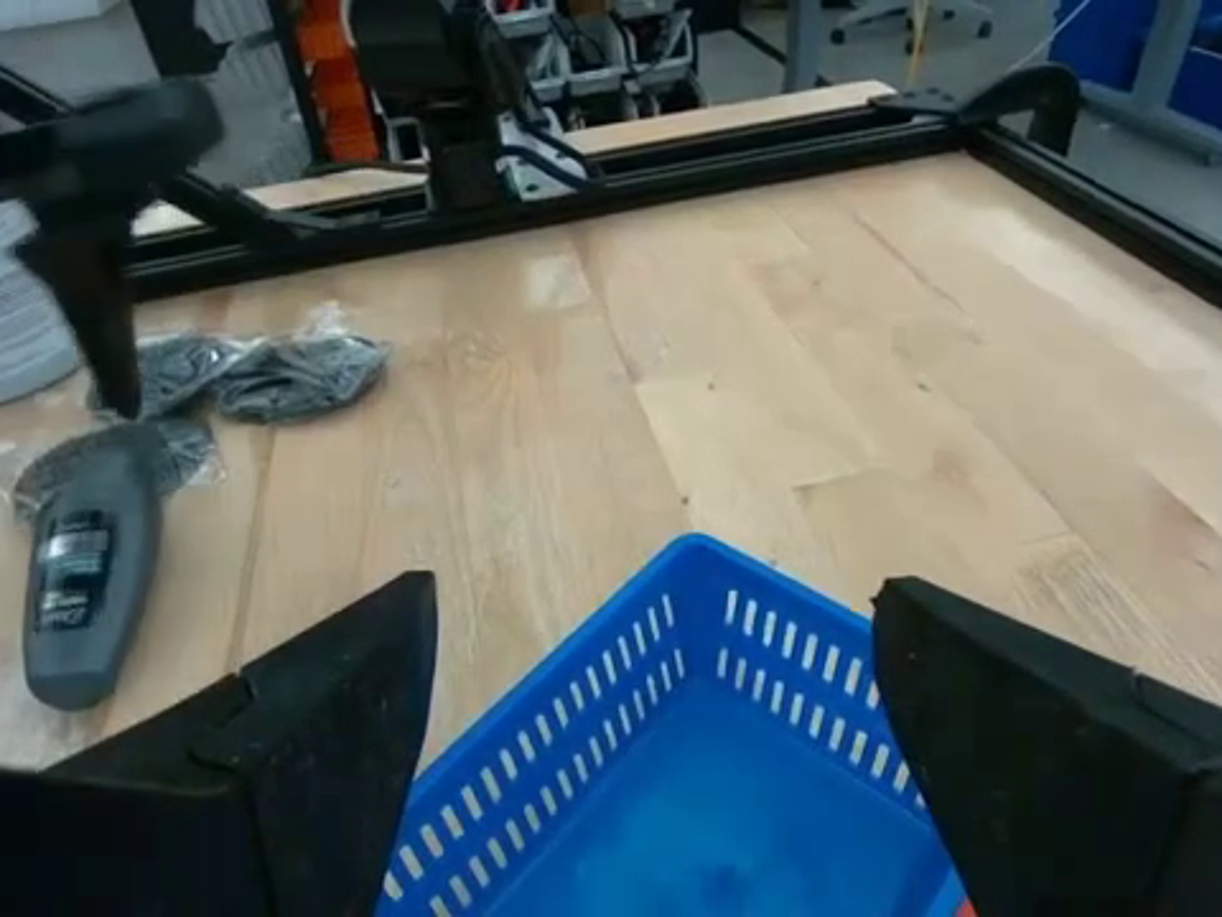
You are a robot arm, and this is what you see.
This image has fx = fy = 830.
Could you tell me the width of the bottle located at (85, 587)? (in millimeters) From the image, the width of the bottle located at (85, 587) is estimated at 47 mm.
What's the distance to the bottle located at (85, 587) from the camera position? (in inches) The camera sees the bottle located at (85, 587) at a depth of 12.6 in.
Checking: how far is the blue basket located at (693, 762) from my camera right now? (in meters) Looking through the camera, the blue basket located at (693, 762) is about 0.263 m away.
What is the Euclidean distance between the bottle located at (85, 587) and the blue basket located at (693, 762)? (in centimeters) The bottle located at (85, 587) and the blue basket located at (693, 762) sit about 24.1 cm from each other.
